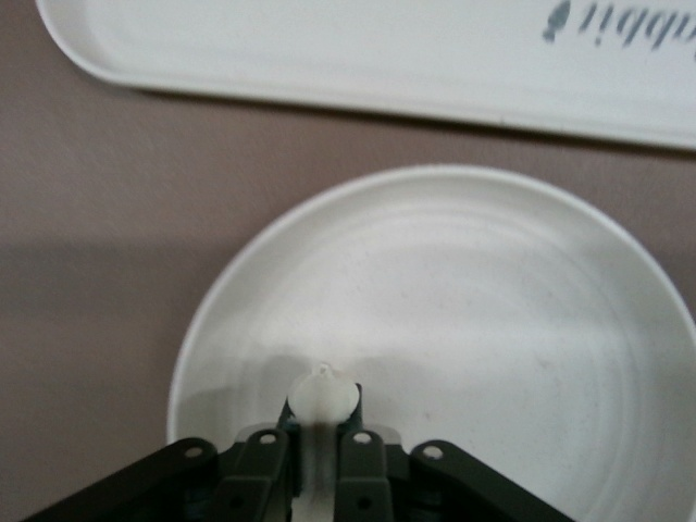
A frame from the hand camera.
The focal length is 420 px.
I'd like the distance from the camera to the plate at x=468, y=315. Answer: The depth is 16.9 centimeters.
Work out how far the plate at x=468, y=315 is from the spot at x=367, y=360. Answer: Around 4.4 centimeters.
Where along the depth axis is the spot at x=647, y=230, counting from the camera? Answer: 17.0 centimeters or so.
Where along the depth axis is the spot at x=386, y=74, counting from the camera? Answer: I'd say 16.0 centimeters.
